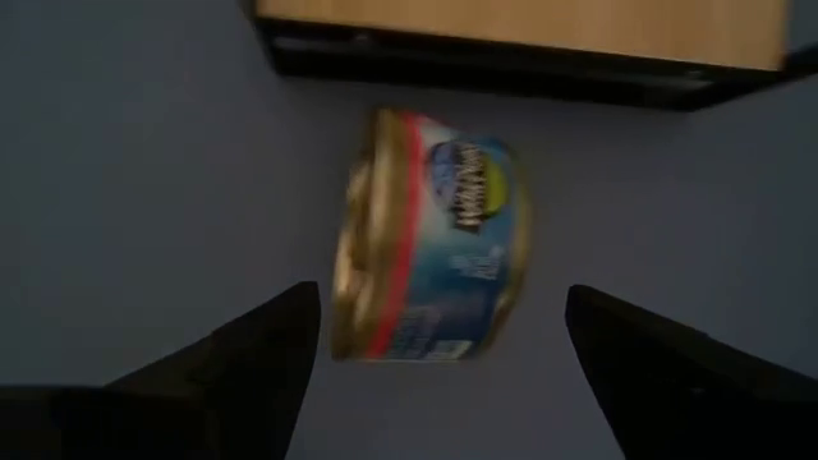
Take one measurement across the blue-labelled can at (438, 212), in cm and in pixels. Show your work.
Real span ≈ 7.1 cm
Edges: (416, 360), (452, 128)
Apparent span = √((452 - 416)² + (360 - 128)²) = 235 px
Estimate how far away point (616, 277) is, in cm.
20.9
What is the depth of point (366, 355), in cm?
12.5
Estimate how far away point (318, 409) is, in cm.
18.6
